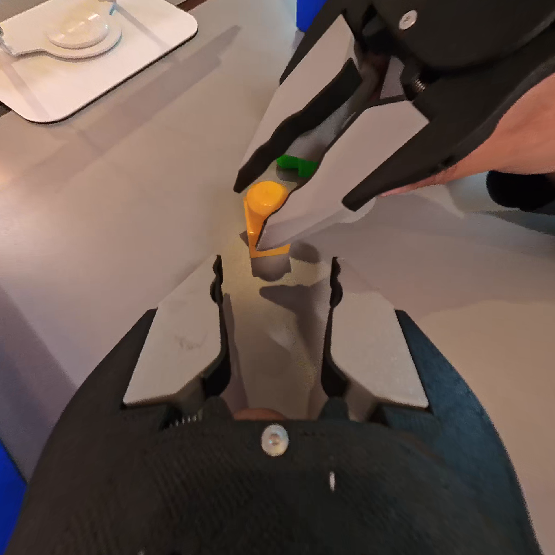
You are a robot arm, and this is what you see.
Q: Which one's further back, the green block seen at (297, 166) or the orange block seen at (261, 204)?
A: green block
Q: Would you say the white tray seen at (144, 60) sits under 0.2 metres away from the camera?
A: No
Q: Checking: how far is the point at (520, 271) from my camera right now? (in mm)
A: 199
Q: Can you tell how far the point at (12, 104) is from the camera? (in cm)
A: 22.4
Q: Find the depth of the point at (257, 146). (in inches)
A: 5.4
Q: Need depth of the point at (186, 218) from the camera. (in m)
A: 0.199
